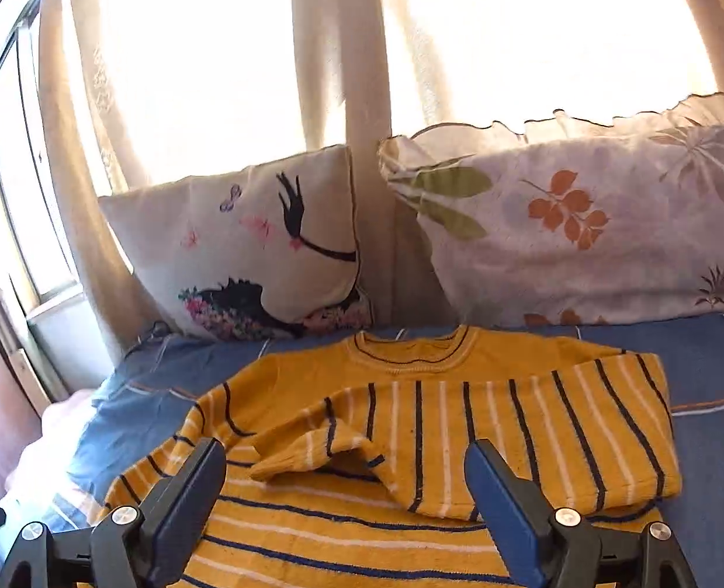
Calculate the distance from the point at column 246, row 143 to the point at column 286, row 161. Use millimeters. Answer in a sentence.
In the real scene, the point at column 246, row 143 and the point at column 286, row 161 are separated by 144 mm, point to point.
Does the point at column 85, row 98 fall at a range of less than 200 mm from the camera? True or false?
False.
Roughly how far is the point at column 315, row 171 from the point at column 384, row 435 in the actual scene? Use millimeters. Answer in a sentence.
The segment joining the point at column 315, row 171 and the point at column 384, row 435 has a length of 248 mm.
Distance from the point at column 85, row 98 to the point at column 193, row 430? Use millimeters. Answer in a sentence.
Measured point to point, the point at column 193, row 430 and the point at column 85, row 98 are 627 mm apart.
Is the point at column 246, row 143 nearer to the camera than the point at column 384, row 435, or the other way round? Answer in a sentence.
Comparing the point at column 384, row 435 with the point at column 246, row 143, the nearer to the camera is the point at column 384, row 435.
